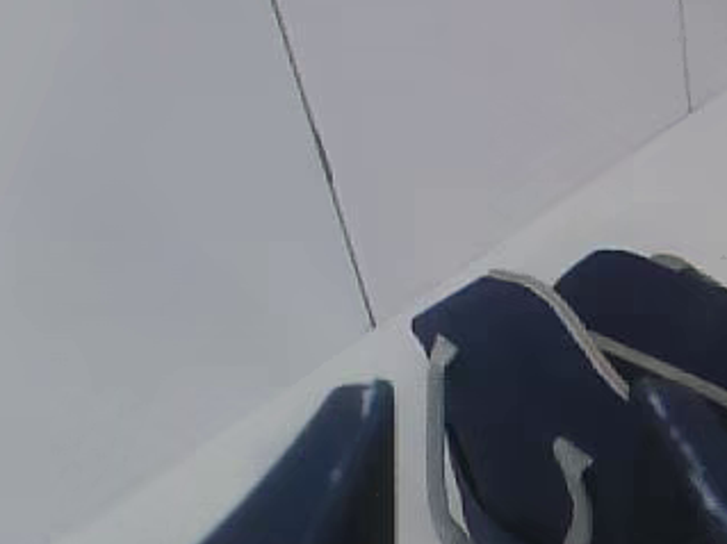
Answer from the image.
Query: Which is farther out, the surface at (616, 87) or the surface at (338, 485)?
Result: The surface at (616, 87).
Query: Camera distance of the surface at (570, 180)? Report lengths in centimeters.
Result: 100.9 cm.
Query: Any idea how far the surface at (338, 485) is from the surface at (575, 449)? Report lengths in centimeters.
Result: 42.3 cm.
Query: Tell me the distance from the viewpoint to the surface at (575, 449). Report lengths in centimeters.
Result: 50.3 cm.
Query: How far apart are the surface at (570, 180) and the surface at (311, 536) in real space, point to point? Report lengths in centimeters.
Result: 94.6 cm.
